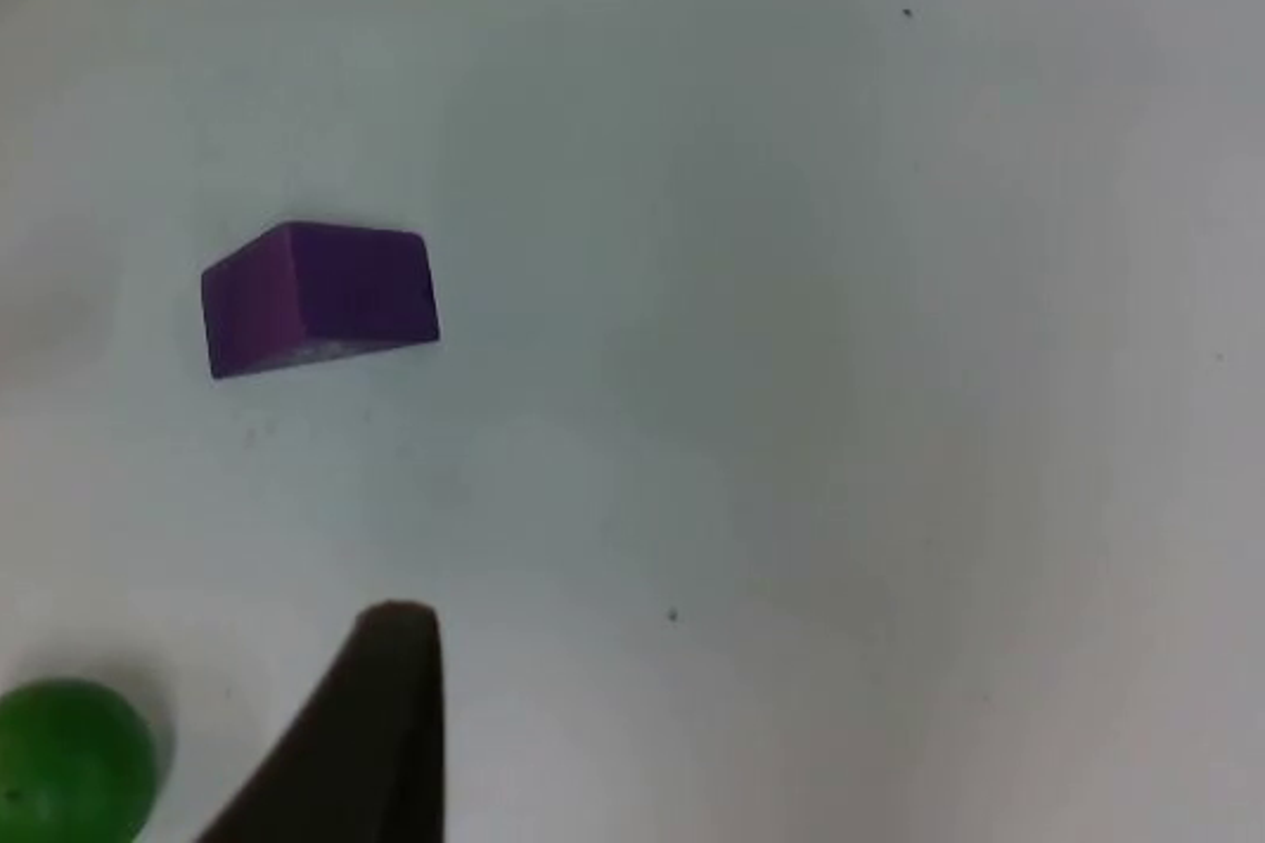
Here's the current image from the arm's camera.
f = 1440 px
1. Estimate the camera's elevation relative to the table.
13.9 in
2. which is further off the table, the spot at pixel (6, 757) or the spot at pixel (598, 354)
the spot at pixel (6, 757)
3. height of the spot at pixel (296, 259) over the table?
1.2 in
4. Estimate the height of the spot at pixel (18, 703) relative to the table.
1.2 in
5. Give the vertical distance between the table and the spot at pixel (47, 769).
1.5 in
